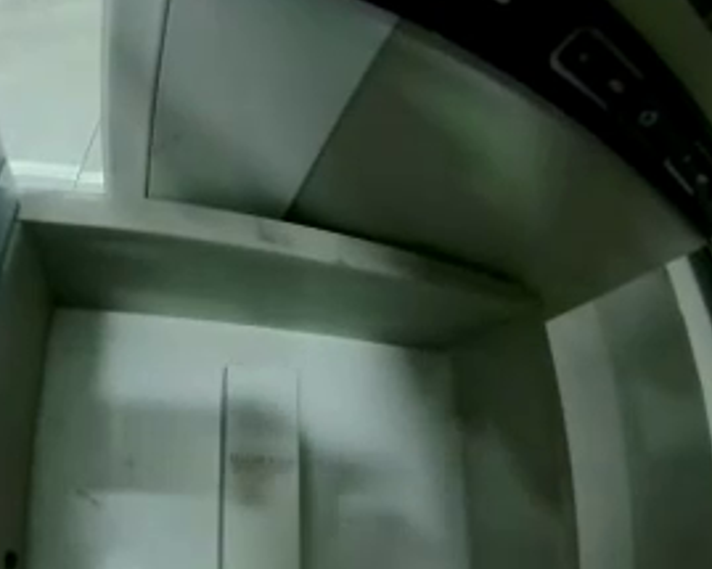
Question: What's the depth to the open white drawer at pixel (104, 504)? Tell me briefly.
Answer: 11.3 centimetres or so.

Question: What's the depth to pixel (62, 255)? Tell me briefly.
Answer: 11.9 centimetres or so.

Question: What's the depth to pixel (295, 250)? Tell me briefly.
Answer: 14.4 centimetres or so.

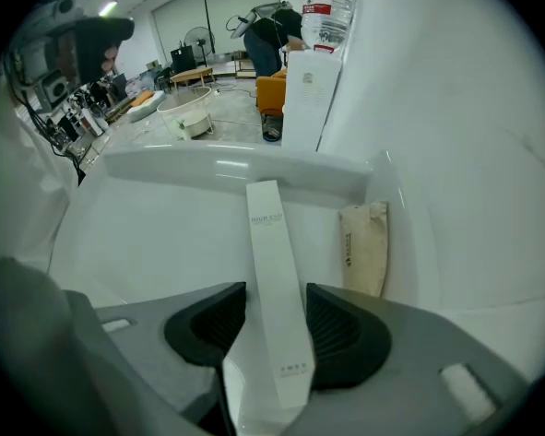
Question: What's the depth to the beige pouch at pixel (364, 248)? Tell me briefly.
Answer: 9.5 centimetres or so.

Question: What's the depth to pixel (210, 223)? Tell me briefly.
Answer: 13.7 centimetres or so.

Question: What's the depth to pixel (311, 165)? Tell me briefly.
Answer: 13.2 centimetres or so.

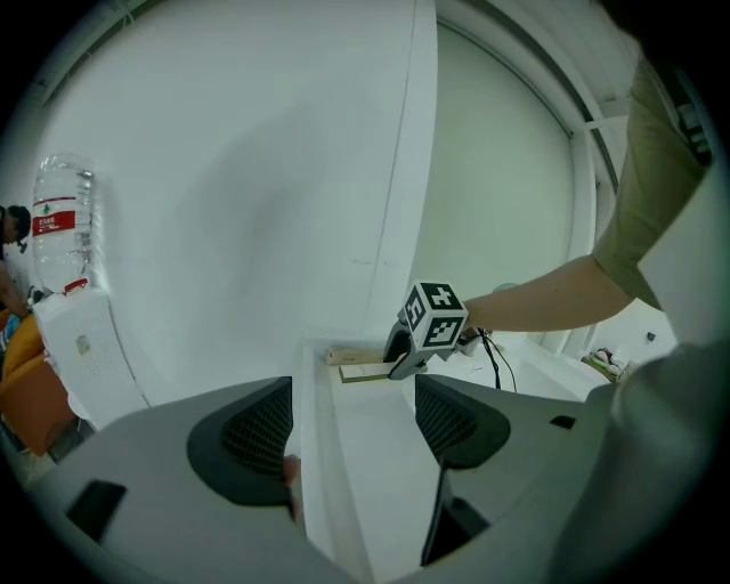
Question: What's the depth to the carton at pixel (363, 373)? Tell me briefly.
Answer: 29.6 centimetres or so.

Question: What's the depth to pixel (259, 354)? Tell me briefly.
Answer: 42.1 centimetres or so.

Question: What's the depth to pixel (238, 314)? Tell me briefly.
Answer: 38.3 centimetres or so.

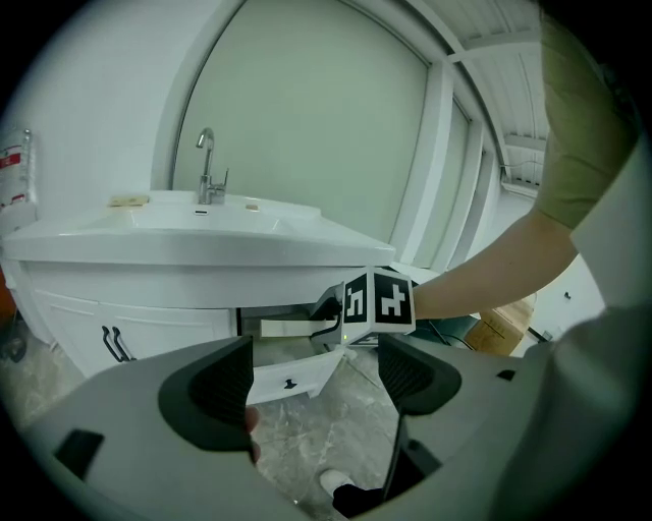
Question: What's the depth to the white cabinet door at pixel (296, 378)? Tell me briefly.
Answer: 36.9 centimetres or so.

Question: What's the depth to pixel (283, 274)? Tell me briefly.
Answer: 26.2 centimetres or so.

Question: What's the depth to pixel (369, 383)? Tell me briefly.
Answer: 74.5 centimetres or so.

